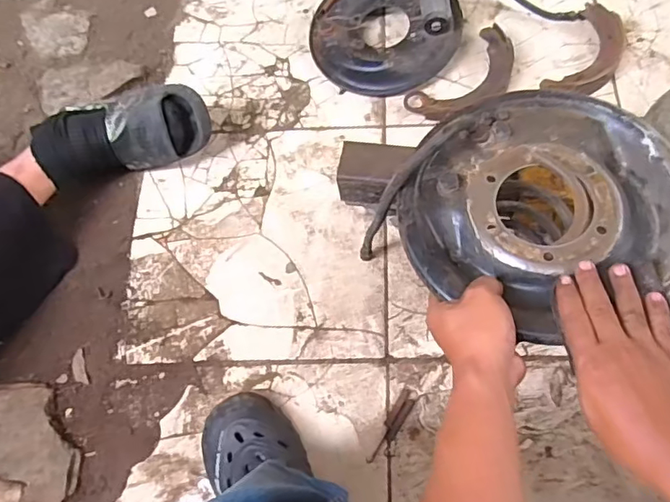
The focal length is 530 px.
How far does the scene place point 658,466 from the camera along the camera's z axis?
0.322 meters

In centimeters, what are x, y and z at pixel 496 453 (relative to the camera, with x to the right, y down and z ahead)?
(10.7, 13.4, 34.2)

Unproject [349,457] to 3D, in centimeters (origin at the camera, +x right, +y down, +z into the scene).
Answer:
(2.2, 27.6, 70.9)

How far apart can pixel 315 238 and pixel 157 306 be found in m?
0.258

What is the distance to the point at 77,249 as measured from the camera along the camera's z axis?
0.880m

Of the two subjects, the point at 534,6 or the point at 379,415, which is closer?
the point at 379,415

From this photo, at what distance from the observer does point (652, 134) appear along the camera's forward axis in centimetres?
49.2

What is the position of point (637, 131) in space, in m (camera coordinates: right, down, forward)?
(0.298, -0.118, 0.500)

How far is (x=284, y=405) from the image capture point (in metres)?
0.743

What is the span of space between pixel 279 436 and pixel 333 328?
0.567 feet

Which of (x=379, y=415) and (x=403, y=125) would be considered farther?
(x=403, y=125)

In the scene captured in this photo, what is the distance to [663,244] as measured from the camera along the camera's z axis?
0.456 m

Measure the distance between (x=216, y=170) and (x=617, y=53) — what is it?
70.8cm

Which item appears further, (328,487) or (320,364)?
(320,364)

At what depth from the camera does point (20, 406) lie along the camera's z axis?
2.547 ft

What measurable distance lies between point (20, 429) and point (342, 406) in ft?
1.416

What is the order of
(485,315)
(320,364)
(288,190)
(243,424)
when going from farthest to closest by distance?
1. (288,190)
2. (320,364)
3. (243,424)
4. (485,315)

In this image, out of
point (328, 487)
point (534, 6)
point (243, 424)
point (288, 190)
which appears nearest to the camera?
point (328, 487)

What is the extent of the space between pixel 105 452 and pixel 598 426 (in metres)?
0.646

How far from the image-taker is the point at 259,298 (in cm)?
81.2

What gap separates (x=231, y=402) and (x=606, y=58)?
32.27 inches

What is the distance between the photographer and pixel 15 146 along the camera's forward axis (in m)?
0.970

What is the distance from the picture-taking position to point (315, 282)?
0.812 m
